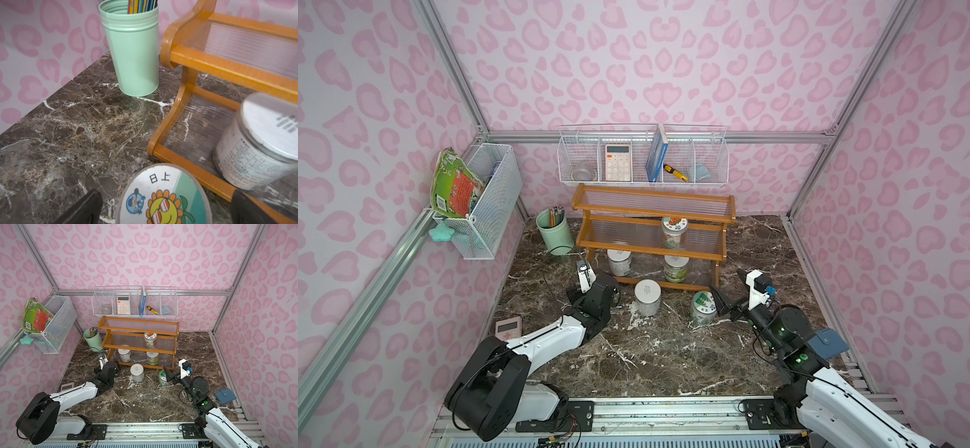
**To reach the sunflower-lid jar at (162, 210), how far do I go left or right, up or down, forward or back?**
0.2 cm left; 3.0 cm down; 0.8 cm forward

